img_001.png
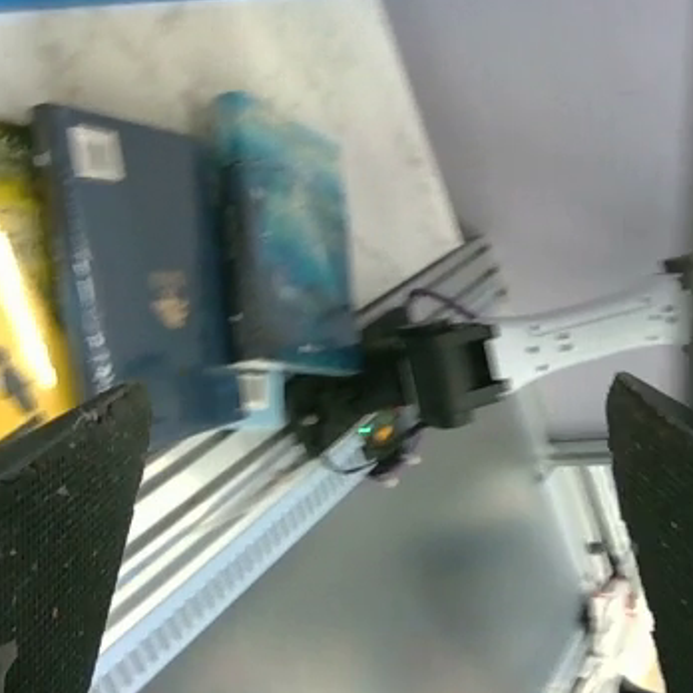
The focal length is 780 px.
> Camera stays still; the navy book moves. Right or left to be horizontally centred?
right
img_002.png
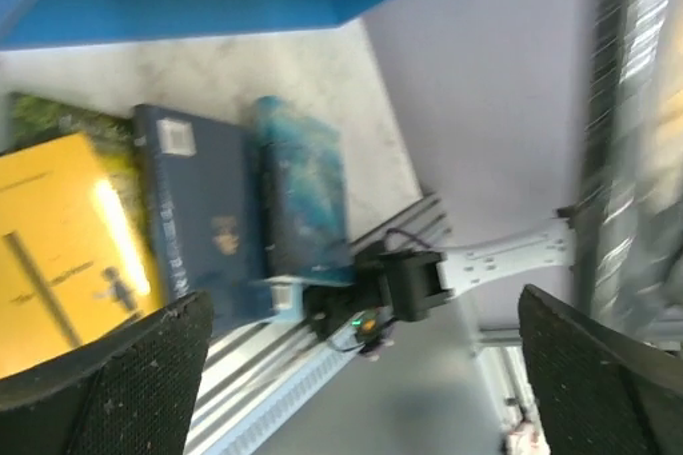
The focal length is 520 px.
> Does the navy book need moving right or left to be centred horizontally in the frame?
right
